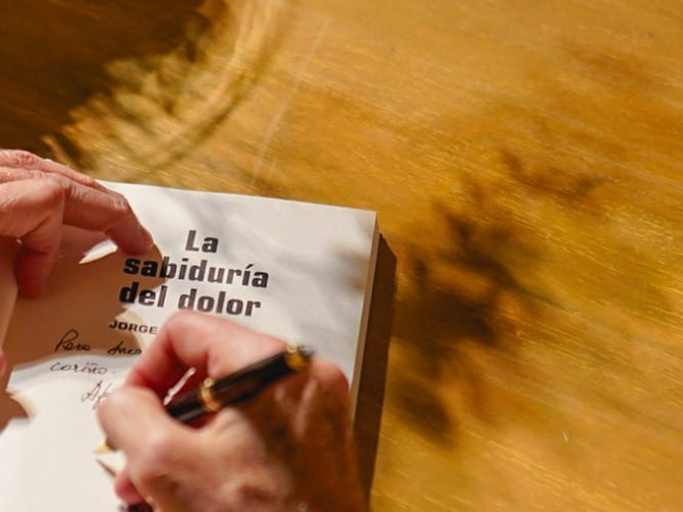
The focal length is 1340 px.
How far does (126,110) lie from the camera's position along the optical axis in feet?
3.79

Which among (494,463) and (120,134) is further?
(120,134)

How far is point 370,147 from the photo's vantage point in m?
1.14

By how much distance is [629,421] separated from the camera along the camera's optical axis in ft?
3.22

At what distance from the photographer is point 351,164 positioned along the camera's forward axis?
1.13m

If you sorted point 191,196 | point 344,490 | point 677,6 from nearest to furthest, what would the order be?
point 344,490 → point 191,196 → point 677,6

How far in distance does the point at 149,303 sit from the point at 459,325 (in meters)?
0.24

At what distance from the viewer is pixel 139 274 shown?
1.02 m

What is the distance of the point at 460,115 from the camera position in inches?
46.2

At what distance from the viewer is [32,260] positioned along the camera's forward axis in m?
1.01

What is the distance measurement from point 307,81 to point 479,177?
0.59 feet

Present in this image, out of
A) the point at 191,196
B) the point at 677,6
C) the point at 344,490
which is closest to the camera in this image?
the point at 344,490

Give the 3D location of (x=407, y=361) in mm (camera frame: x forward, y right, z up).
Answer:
(1001, 49, -78)

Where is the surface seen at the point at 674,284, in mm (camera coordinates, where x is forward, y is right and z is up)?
(1064, 259, -22)

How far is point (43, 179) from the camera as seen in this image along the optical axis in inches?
39.1

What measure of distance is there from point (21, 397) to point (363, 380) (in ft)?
0.81

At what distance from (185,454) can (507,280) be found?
0.32m

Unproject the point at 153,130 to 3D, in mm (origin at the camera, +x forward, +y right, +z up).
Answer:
(1142, -162, 107)

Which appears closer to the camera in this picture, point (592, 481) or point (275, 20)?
point (592, 481)

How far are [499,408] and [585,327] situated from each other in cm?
10

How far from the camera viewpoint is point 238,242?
1.04 metres

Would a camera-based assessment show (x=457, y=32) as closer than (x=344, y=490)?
No

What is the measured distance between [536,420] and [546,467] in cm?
4
